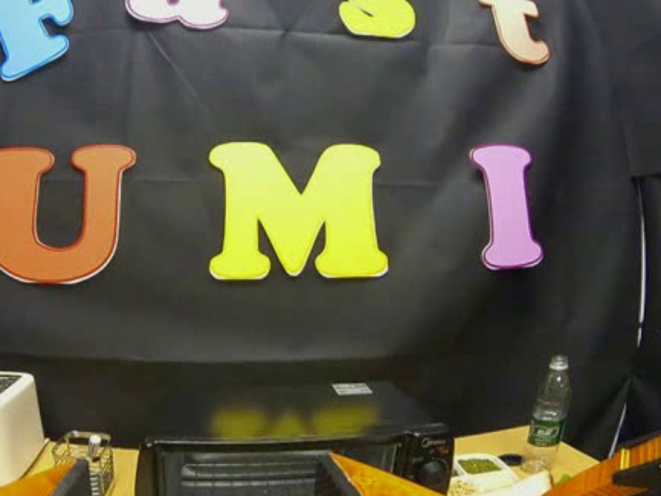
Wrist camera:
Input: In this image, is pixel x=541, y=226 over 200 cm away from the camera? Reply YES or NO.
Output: NO
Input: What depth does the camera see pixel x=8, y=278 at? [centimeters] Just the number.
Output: 73.3
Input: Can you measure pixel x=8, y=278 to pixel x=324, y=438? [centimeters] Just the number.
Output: 65.9
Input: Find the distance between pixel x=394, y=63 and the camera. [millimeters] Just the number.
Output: 968
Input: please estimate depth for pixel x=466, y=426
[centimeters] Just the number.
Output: 92.7
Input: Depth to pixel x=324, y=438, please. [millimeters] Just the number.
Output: 443
